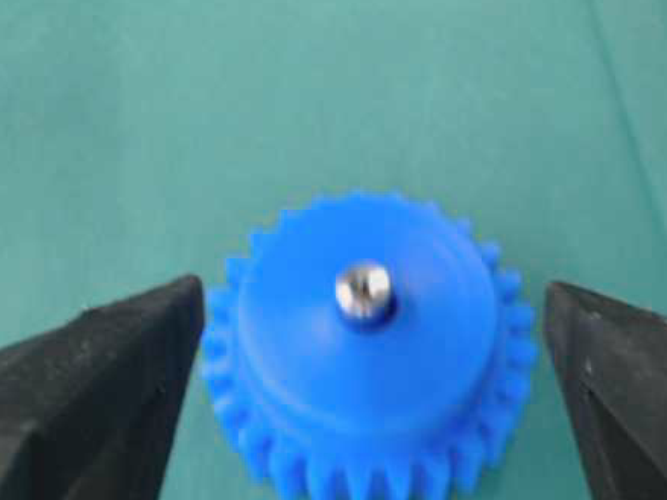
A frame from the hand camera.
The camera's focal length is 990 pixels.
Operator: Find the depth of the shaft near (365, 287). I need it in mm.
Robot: Roughly 216 mm.
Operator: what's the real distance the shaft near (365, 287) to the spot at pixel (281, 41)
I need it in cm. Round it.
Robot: Roughly 13 cm.
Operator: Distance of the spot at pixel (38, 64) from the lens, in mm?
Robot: Roughly 315 mm.
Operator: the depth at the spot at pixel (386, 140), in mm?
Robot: Roughly 296 mm.
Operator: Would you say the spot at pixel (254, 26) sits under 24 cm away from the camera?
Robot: No.
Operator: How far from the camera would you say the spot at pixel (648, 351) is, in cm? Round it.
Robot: Roughly 12 cm.
